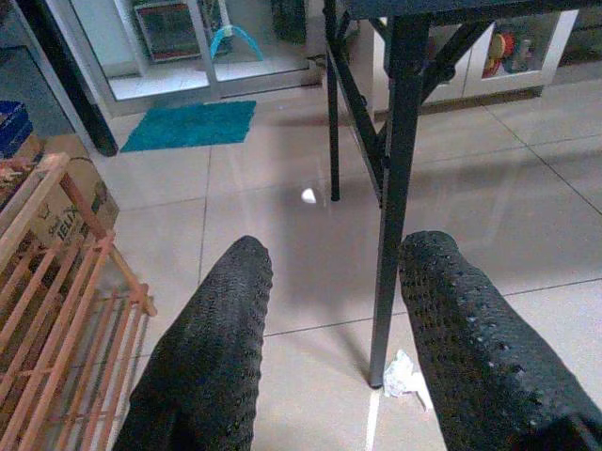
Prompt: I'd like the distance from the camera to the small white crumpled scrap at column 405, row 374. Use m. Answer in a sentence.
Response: The small white crumpled scrap at column 405, row 374 has a depth from the camera of 0.760 meters.

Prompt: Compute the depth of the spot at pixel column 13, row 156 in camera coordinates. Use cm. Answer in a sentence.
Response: In camera coordinates, the spot at pixel column 13, row 156 has a depth of 82.4 centimeters.

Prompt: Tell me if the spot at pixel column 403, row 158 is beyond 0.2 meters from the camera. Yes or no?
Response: yes

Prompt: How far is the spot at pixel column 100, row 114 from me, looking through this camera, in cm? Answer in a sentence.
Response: In camera coordinates, the spot at pixel column 100, row 114 has a depth of 135.1 centimeters.

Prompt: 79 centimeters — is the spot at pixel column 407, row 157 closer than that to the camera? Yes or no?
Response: yes

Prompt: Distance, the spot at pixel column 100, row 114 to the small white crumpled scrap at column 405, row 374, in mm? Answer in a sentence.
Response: The distance from the spot at pixel column 100, row 114 to the small white crumpled scrap at column 405, row 374 is 1304 millimeters.

